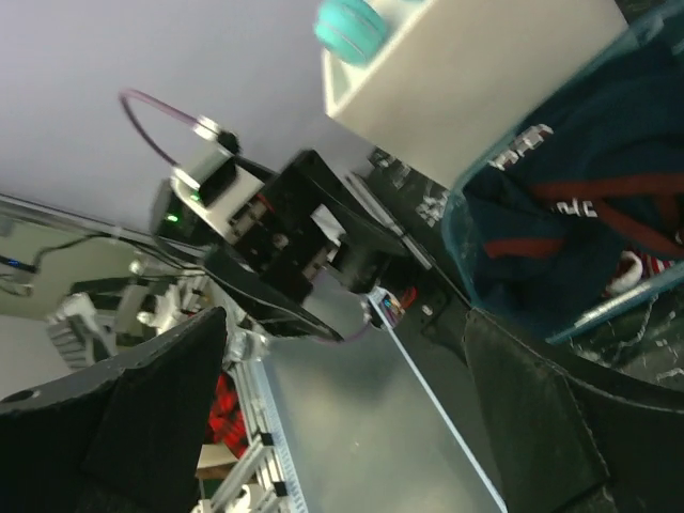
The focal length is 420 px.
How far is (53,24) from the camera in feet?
1.93

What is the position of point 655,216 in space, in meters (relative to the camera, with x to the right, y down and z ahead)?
(0.264, -0.038, 0.352)

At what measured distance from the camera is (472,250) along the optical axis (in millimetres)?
534

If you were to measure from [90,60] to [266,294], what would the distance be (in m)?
0.55

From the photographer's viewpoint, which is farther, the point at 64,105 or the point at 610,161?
the point at 64,105

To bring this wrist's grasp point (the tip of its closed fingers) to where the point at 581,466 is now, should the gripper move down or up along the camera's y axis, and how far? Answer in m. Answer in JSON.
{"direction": "down", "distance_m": 0.018}

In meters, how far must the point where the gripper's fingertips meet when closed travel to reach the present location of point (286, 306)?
0.18

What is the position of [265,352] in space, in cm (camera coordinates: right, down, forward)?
(-18.9, 21.4, 98.3)

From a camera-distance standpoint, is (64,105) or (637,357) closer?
(637,357)

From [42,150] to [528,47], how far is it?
0.72 m

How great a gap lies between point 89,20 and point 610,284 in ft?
2.46

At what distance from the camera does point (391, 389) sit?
658mm

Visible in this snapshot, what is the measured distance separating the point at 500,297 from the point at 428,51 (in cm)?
26.5

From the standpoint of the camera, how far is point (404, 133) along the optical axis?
0.49m

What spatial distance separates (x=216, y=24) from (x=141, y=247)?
428 mm

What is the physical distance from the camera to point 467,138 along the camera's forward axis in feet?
1.69

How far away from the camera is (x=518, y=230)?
1.313 feet

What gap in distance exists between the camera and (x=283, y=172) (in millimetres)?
355

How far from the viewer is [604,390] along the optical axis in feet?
0.24

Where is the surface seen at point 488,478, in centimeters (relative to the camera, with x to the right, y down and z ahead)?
(17.3, 26.3, 50.2)

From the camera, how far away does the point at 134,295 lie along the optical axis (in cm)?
86.9

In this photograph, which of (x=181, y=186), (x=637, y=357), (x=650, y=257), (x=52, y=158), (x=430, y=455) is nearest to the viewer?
(x=181, y=186)

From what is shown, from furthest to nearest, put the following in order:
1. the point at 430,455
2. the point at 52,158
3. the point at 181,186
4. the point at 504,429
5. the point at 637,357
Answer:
the point at 52,158, the point at 430,455, the point at 637,357, the point at 181,186, the point at 504,429

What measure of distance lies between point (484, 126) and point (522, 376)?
0.47 metres

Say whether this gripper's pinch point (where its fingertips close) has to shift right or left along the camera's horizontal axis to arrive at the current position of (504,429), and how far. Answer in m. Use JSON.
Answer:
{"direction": "right", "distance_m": 0.045}

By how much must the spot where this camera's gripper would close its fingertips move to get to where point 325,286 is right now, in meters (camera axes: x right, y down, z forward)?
(-0.041, 0.034, 0.716)

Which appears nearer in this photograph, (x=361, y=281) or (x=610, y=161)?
(x=610, y=161)
